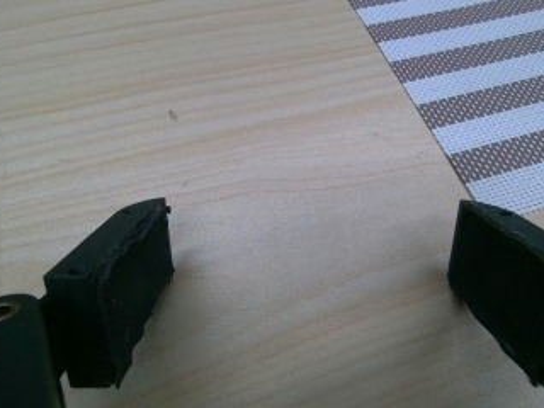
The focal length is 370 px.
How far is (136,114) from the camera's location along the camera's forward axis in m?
0.132

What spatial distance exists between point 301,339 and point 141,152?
79 millimetres

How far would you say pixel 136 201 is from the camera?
0.378ft

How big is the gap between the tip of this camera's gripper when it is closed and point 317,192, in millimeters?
11

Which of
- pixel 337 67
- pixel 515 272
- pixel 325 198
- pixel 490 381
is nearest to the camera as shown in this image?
pixel 515 272

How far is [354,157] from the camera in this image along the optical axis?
121mm

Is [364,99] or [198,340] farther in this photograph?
[364,99]

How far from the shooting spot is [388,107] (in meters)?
0.131

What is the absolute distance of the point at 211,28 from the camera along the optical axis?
153 mm

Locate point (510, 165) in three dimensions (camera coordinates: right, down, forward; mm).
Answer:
(78, -13, 118)

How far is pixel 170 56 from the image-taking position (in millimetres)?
146

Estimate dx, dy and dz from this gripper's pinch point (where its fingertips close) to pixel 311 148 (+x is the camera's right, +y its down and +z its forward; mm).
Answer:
(1, -26, 10)

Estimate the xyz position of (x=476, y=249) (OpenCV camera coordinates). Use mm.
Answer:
(44, 10, 78)

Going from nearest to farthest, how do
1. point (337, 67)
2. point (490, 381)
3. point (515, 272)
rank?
point (515, 272) → point (490, 381) → point (337, 67)

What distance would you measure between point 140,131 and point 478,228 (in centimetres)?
10.7

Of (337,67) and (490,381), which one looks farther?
(337,67)

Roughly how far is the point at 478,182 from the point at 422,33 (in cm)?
7.3

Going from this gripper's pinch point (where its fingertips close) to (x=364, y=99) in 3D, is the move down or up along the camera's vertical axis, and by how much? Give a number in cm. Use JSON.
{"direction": "up", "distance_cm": 4.6}

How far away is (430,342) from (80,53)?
0.160 metres

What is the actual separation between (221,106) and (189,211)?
0.043m

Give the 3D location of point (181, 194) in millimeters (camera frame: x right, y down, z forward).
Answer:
(-28, -3, 116)

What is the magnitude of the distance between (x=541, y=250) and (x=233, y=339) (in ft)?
0.232

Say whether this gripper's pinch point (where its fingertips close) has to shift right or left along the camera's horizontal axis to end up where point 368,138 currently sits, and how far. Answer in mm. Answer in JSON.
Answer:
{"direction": "right", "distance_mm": 20}

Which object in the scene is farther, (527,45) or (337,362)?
(527,45)

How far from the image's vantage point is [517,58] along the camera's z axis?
14.2 cm

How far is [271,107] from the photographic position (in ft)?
0.433

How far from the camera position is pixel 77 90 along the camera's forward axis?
138 mm
